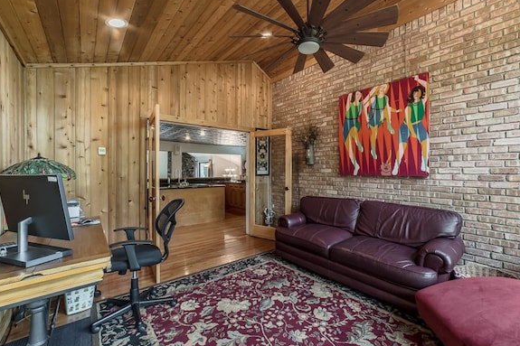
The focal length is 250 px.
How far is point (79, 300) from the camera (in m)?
2.28
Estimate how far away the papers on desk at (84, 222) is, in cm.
250.4
